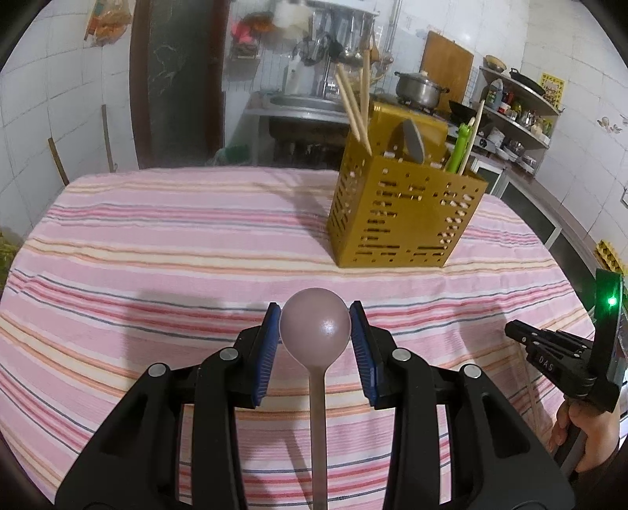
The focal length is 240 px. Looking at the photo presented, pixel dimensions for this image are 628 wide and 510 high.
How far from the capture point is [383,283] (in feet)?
0.818

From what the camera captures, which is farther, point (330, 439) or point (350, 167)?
point (350, 167)

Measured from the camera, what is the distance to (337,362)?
0.598 feet

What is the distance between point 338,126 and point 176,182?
2.724 feet

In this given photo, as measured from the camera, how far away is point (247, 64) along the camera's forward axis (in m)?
1.032

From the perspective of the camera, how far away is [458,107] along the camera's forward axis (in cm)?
107.5

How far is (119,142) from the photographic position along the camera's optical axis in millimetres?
1135

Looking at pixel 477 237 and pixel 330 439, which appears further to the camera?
pixel 477 237

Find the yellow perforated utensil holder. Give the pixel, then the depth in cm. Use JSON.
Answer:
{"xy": [404, 220], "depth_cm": 22.8}

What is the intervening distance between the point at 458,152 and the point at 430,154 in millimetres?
38

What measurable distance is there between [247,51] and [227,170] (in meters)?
1.008

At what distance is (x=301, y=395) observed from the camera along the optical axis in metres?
0.158

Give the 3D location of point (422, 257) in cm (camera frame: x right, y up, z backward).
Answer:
(13.1, -1.0, -27.2)

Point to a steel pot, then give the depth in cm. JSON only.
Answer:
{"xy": [418, 88], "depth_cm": 93.3}

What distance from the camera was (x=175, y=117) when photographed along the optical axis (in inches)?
46.20

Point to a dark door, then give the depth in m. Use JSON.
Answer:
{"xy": [177, 79], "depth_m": 0.999}

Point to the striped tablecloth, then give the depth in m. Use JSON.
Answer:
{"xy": [157, 255], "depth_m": 0.222}

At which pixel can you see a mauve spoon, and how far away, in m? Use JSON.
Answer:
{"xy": [316, 334], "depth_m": 0.103}

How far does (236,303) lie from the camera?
0.673 ft

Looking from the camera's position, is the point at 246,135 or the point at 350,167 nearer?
the point at 350,167

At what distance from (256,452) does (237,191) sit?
31.4 centimetres

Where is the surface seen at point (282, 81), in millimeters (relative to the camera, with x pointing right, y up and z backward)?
(-178, 965, -1143)
